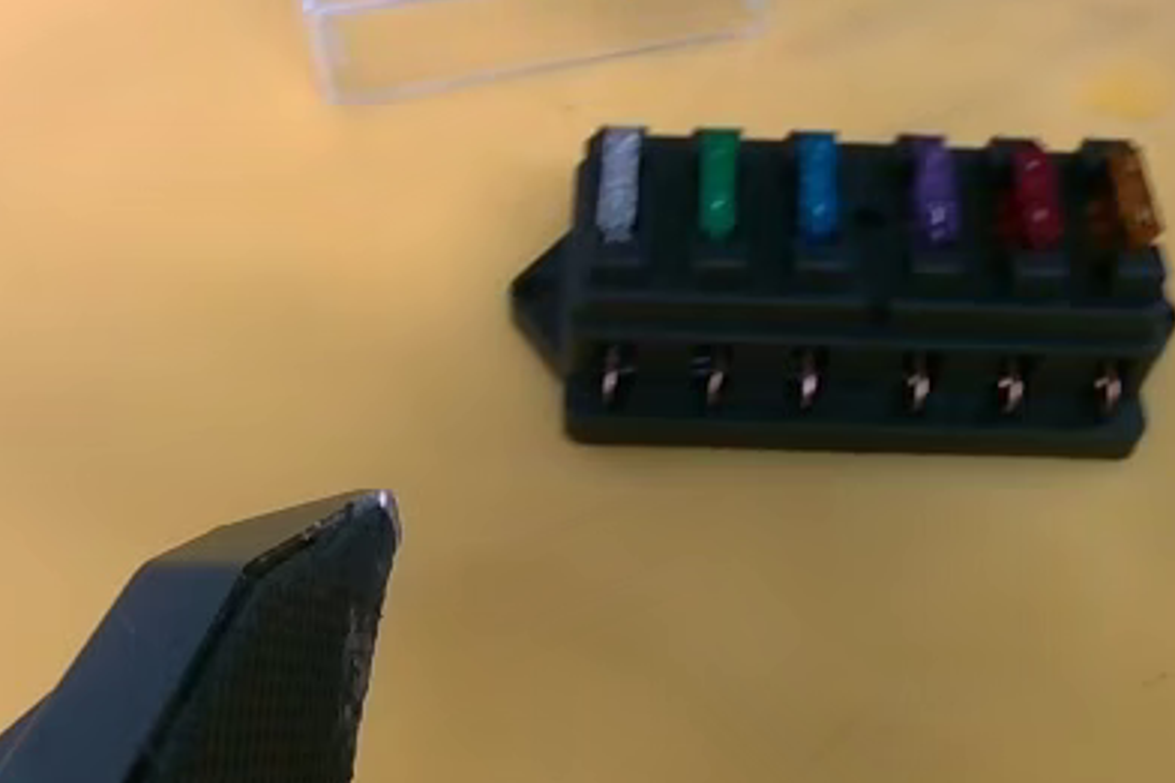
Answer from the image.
### position of the blue-teal fuse wrt camera, x forward, y right, z down, units centimetres?
19.4, 2.2, -4.5

